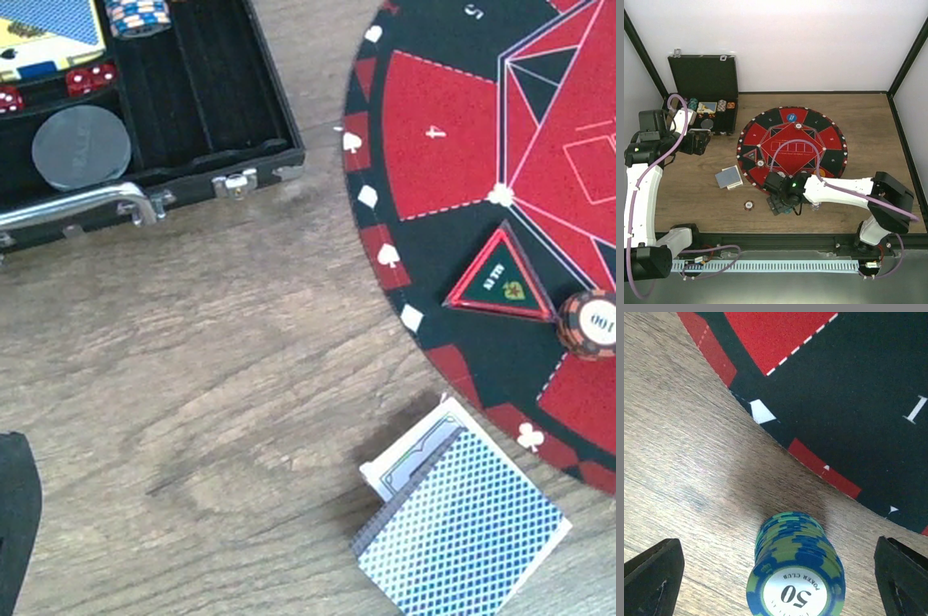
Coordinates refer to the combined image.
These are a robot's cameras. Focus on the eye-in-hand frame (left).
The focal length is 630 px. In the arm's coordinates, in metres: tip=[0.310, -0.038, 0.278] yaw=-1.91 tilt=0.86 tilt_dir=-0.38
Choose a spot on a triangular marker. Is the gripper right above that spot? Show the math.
Triangular marker: pixel (505, 278)
Spot straight below the gripper: (310, 506)
Gap right in the image ≈ 0.120 m
Gap up in the image ≈ 0.128 m
Image right, in the arm's axes = (cos(yaw), sin(yaw)) = (cos(-1.91), sin(-1.91)) = (-0.333, -0.943)
Image up, in the arm's axes = (-sin(yaw), cos(yaw)) = (0.943, -0.333)
Move = gap right · image right + gap up · image up = 0.120 · (-0.333, -0.943) + 0.128 · (0.943, -0.333) = (0.081, -0.156) m
New position = tip + move = (0.310, -0.038) + (0.081, -0.156) = (0.391, -0.194) m
Distance to move = √(0.081² + (-0.156)²) = 0.176 m
Lined up (within 0.02 m)? 0.176 ≥ 0.02, so no
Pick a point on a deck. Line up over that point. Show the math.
Deck: pixel (462, 531)
Spot straight below the gripper: (310, 506)
Gap right in the image ≈ 0.071 m
Gap up in the image ≈ -0.013 m
Image right, in the arm's axes = (cos(yaw), sin(yaw)) = (cos(-1.91), sin(-1.91)) = (-0.333, -0.943)
Image up, in the arm's axes = (-sin(yaw), cos(yaw)) = (0.943, -0.333)
Move = gap right · image right + gap up · image up = 0.071 · (-0.333, -0.943) + (-0.013) · (0.943, -0.333) = (-0.036, -0.063) m
New position = tip + move = (0.310, -0.038) + (-0.036, -0.063) = (0.274, -0.101) m
Distance to move = √((-0.036)² + (-0.063)²) = 0.073 m
Lined up before moving (within 0.02 m)? 0.073 ≥ 0.02, so no
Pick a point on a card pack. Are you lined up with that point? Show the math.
Card pack: pixel (29, 20)
Spot straight below the gripper: (310, 506)
Gap right in the image ≈ -0.192 m
Gap up in the image ≈ 0.303 m
Image right, in the arm's axes = (cos(yaw), sin(yaw)) = (cos(-1.91), sin(-1.91)) = (-0.333, -0.943)
Image up, in the arm's axes = (-sin(yaw), cos(yaw)) = (0.943, -0.333)
Move = gap right · image right + gap up · image up = -0.192 · (-0.333, -0.943) + 0.303 · (0.943, -0.333) = (0.350, 0.080) m
New position = tip + move = (0.310, -0.038) + (0.350, 0.080) = (0.660, 0.042) m
Distance to move = √(0.350² + 0.080²) = 0.359 m
Lined up (within 0.02 m)? 0.359 ≥ 0.02, so no
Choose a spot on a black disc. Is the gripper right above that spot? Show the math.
Black disc: pixel (81, 147)
Spot straight below the gripper: (310, 506)
Gap right in the image ≈ -0.146 m
Gap up in the image ≈ 0.210 m
Image right, in the arm's axes = (cos(yaw), sin(yaw)) = (cos(-1.91), sin(-1.91)) = (-0.333, -0.943)
Image up, in the arm's axes = (-sin(yaw), cos(yaw)) = (0.943, -0.333)
Move = gap right · image right + gap up · image up = -0.146 · (-0.333, -0.943) + 0.210 · (0.943, -0.333) = (0.247, 0.068) m
New position = tip + move = (0.310, -0.038) + (0.247, 0.068) = (0.557, 0.030) m
Distance to move = √(0.247² + 0.068²) = 0.256 m
Lined up (within 0.02 m)? 0.256 ≥ 0.02, so no
